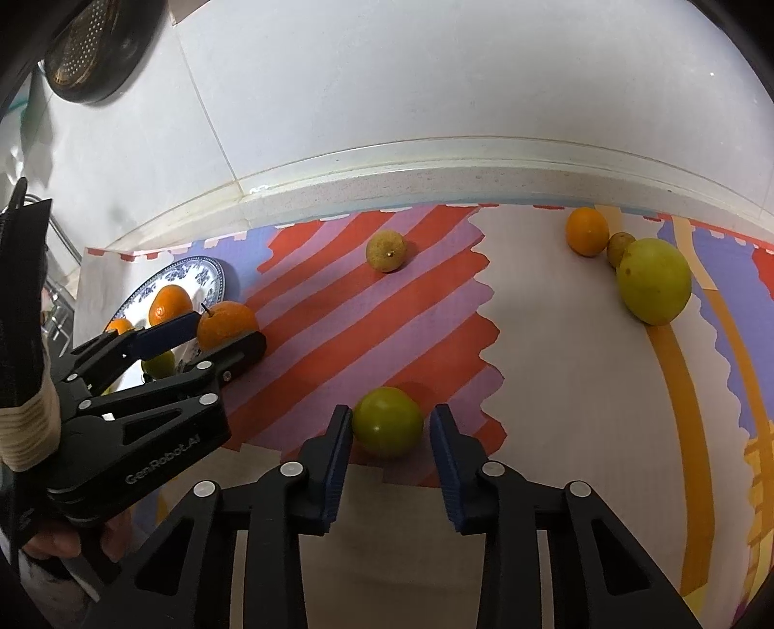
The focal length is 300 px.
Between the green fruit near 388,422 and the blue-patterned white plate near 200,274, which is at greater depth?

the blue-patterned white plate

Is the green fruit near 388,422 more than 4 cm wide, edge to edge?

No

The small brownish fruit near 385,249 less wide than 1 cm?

No

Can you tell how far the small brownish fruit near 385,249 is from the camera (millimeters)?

Depth: 178 mm.

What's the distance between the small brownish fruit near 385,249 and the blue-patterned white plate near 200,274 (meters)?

I'd say 0.184 m.

